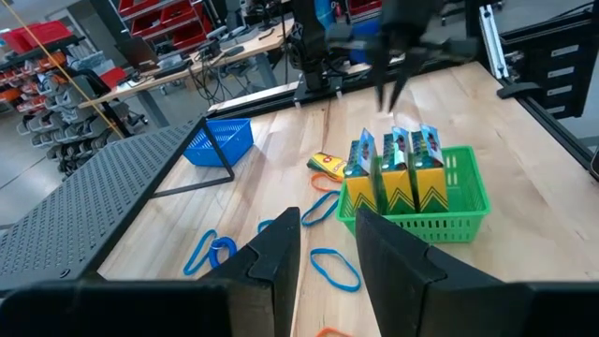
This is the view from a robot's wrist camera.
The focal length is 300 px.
With respect to the fingertips, the green basket near column 452, row 226 shows up on the right side of the frame.
Horizontal side of the fingertips where the small green-and-yellow crayon box near column 398, row 192 appears: right
